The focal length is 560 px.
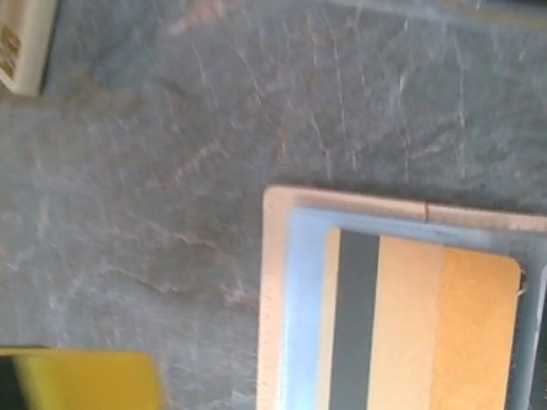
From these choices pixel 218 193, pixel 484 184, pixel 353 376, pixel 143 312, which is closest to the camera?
pixel 484 184

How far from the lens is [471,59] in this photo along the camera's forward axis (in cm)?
13.6

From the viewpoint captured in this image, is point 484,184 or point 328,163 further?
point 328,163

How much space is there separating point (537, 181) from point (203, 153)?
0.390ft

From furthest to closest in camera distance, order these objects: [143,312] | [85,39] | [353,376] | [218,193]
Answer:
[85,39] > [143,312] > [218,193] > [353,376]

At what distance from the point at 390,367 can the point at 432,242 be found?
0.118 ft

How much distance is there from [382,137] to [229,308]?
0.284ft

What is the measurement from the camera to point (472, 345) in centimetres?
12.9

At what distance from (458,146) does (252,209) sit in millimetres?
76

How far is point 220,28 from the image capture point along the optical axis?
0.197 meters

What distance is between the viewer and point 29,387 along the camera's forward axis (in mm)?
112

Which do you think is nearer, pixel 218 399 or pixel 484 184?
pixel 484 184

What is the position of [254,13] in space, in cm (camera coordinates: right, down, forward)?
(-0.6, -6.2, 18.6)

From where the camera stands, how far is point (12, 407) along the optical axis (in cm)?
11.0

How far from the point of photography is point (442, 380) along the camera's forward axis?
13.5 centimetres

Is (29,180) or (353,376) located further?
(29,180)

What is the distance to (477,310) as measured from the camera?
12.9 centimetres

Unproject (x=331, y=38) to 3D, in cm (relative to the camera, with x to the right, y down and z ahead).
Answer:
(1.7, -4.8, 16.4)

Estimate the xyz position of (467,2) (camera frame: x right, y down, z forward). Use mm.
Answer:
(46, -48, 136)

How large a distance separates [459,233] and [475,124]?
0.087ft

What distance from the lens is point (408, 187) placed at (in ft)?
0.493

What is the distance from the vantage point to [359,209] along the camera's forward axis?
0.521ft
